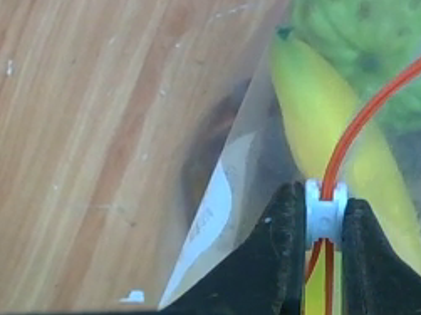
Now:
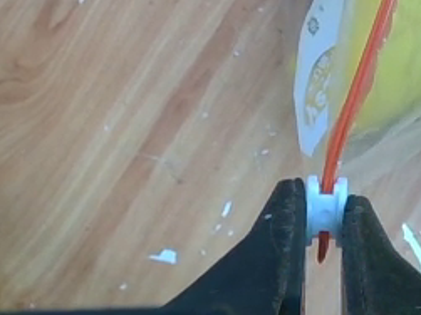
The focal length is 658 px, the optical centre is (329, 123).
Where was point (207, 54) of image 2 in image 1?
[135, 98]
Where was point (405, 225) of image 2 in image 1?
hidden
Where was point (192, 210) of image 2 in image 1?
[150, 248]
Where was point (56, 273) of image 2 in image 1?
out of view
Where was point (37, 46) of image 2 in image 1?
out of view
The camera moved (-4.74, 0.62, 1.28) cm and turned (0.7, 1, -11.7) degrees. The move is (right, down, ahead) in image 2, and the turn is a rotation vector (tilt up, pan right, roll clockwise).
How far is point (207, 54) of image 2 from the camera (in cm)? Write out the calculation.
In image 1: (135, 98)
Lens distortion: small
With the camera's turn undone = (135, 98) rotated by (-0.7, -1, 11.7) degrees = (131, 66)
Shift in x = 131 − 207 = -76 px
Pixels from centre = 131 − 329 = -198 px
Depth = (focal length × move right − pixels from centre × move ahead) / shift = (658 × (-4.74) − (-198) × 1.28) / (-76) = (-3118.92 − (-253.44)) / (-76) = -2865.48 / (-76) = 37.7 cm
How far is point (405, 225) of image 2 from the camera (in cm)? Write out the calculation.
In image 1: hidden, so can't triangulate
Depth ≈ 35.9 cm
